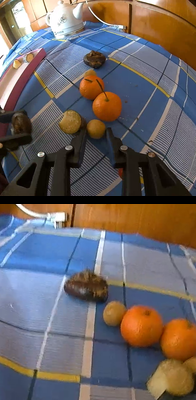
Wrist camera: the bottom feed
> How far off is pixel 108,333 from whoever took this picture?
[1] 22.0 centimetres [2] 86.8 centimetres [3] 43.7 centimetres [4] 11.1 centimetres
1
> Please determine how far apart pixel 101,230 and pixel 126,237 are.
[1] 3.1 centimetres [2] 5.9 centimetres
2
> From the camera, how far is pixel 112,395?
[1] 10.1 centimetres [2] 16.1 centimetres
2
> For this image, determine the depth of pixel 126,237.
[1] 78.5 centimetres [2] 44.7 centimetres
2
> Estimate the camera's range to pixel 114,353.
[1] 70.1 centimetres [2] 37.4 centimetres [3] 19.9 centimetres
3
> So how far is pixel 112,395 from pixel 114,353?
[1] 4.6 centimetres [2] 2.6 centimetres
1
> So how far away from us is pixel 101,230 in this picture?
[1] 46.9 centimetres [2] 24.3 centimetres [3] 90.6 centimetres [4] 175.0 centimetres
1
